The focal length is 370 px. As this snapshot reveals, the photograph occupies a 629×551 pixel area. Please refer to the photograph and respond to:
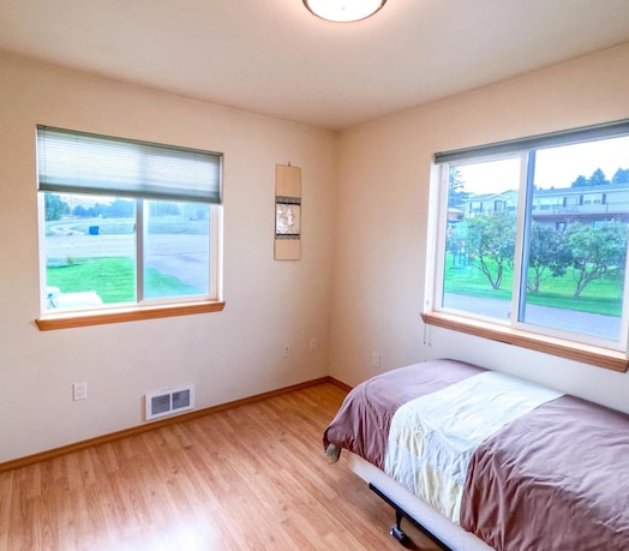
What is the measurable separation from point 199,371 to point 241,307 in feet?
1.95

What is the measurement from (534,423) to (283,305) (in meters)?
2.12

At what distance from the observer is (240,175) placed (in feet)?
9.73

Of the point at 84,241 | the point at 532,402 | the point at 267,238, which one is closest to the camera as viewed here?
the point at 532,402

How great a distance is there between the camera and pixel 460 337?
2635mm

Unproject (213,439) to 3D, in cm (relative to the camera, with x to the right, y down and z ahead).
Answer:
(-72, 116, 266)

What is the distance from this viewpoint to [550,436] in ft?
5.39

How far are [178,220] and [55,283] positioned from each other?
90 cm

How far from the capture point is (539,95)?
214 cm

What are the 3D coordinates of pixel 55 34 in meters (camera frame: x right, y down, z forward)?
(-1.31, -1.22, 1.79)

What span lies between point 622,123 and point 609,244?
0.63 meters

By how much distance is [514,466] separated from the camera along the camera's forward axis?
4.83 feet

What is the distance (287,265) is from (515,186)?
1.89 m

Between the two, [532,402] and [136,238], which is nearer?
[532,402]

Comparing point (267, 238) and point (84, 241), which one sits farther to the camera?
point (267, 238)

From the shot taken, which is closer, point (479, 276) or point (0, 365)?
point (0, 365)

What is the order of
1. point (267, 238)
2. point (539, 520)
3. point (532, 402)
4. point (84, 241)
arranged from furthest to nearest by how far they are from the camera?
point (267, 238)
point (84, 241)
point (532, 402)
point (539, 520)

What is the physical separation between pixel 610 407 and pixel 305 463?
174 cm

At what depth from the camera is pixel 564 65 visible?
2.03 m

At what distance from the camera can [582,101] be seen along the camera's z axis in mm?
1987

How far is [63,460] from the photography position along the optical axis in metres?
2.36

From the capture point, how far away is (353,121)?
10.5 ft

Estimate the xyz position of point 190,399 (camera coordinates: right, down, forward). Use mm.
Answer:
(-972, 955, 2905)
